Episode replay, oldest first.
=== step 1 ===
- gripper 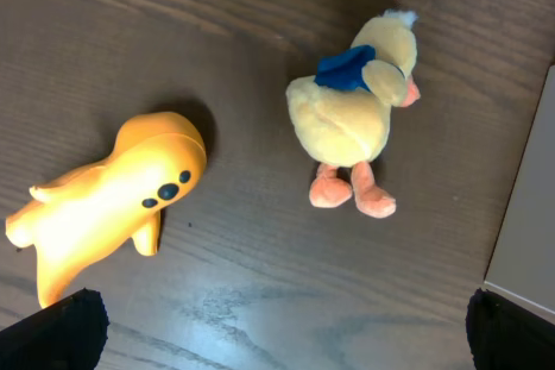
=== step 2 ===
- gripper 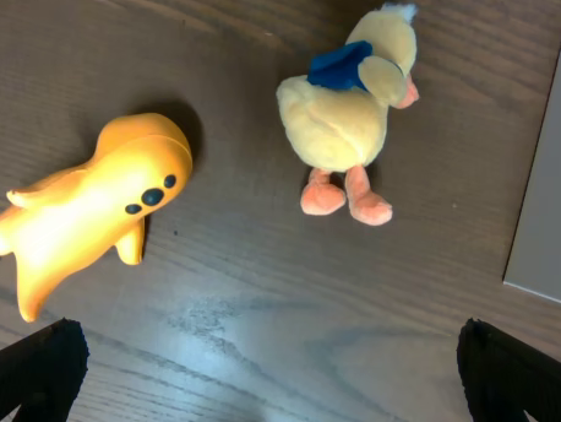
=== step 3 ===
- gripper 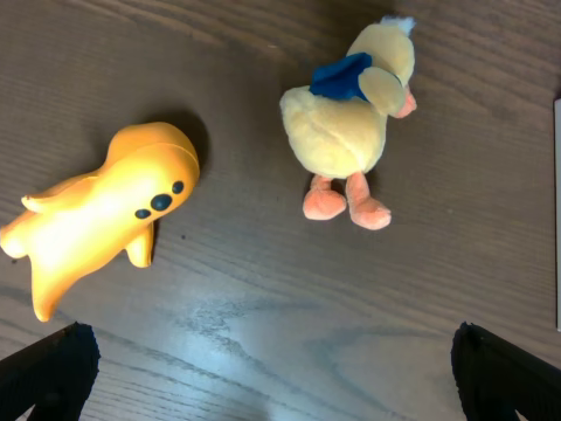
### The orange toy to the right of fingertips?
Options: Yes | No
No

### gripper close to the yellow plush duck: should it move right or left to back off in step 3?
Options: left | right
left

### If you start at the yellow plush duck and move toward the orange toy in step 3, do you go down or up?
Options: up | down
down

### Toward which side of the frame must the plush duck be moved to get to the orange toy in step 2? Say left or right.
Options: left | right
left

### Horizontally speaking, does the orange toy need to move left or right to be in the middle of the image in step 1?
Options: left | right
right

